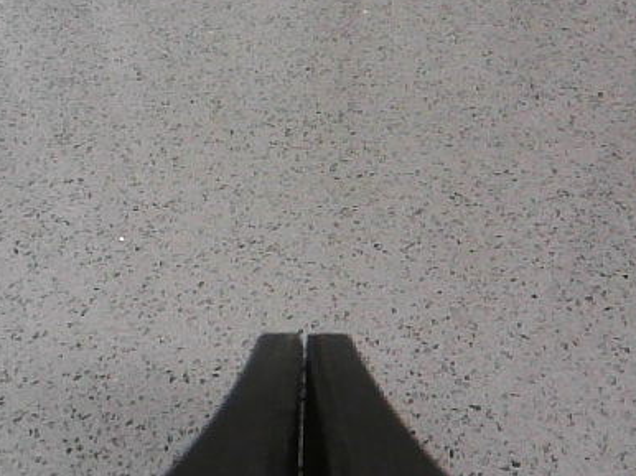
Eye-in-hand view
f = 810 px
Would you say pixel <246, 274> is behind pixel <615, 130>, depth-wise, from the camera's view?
No.

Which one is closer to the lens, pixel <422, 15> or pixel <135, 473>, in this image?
Pixel <135, 473>.

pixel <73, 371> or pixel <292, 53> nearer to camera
Pixel <73, 371>.

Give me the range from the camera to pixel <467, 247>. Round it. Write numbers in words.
Thirty-five centimetres.

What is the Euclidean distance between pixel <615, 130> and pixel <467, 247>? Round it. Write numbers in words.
Eleven centimetres.

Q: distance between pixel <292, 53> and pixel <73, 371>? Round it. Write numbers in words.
Twenty-two centimetres.

